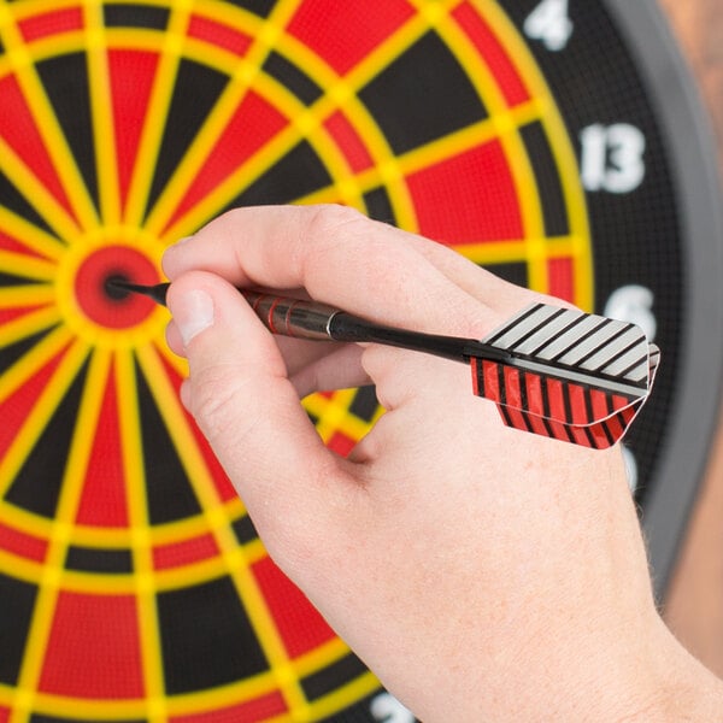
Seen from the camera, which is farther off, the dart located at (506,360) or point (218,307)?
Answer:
Point (218,307)
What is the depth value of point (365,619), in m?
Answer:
0.42 meters
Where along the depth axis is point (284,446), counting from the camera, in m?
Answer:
0.42 meters
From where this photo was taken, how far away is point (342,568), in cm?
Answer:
41 centimeters
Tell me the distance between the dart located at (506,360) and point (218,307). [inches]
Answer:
4 inches
